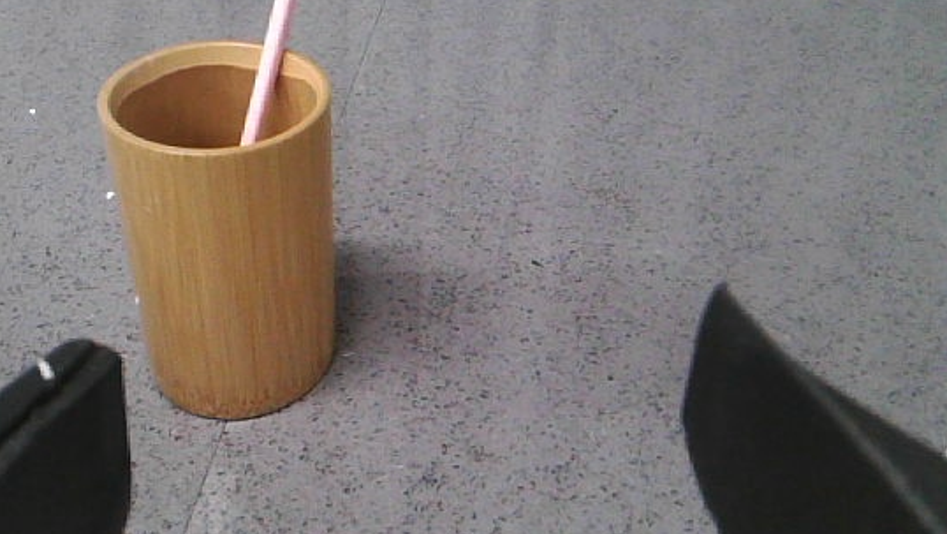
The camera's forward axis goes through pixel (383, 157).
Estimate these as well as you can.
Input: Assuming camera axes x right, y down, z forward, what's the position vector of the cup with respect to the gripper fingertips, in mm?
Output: (-57, -10, 180)
